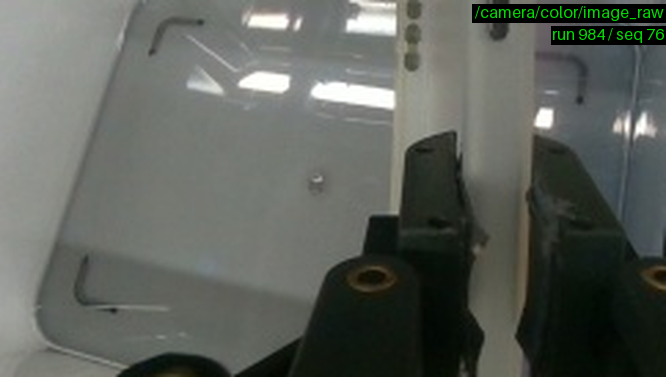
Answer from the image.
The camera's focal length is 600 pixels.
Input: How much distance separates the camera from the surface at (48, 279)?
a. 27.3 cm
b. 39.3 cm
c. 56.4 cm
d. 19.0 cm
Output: a
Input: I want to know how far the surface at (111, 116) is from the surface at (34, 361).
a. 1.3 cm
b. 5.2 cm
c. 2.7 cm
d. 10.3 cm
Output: d
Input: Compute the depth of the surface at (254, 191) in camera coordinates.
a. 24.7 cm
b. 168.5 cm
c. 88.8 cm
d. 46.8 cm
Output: a
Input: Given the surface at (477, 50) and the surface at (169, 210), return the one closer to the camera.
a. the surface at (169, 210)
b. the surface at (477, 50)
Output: b
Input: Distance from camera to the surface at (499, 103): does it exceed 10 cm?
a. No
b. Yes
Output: a
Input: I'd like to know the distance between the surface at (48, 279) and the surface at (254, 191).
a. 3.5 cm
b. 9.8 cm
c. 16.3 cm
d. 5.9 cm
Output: b
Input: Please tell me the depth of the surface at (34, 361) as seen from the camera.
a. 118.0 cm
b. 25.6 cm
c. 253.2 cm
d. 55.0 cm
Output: b
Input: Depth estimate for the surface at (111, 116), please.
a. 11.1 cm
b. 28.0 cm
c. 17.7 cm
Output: b
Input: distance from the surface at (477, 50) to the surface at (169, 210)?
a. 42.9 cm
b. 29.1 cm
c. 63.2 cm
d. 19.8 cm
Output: d
